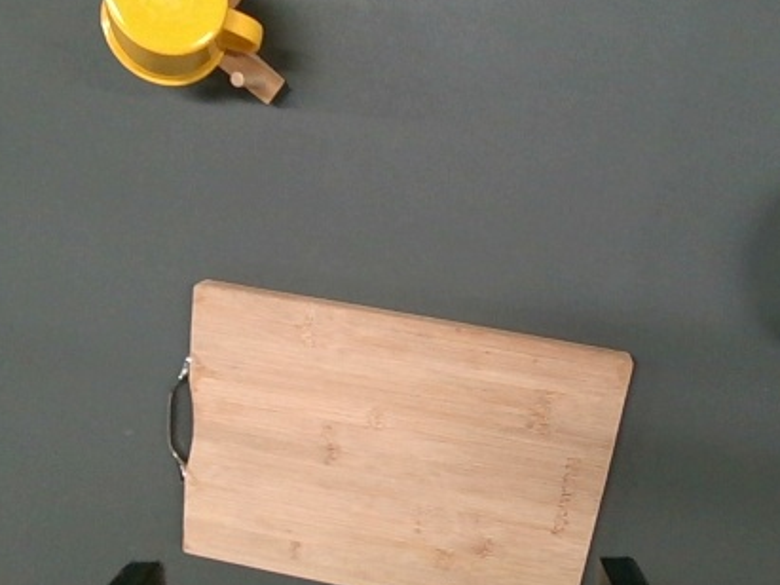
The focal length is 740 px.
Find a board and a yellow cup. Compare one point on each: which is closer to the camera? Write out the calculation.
Board: at (380, 452), depth ≈ 57.3 cm
Yellow cup: at (169, 25), depth ≈ 41.3 cm
Comparison: 41.3 < 57.3
Closer: yellow cup
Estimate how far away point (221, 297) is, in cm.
55.4
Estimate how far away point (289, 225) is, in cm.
54.6
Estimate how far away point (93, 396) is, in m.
0.607
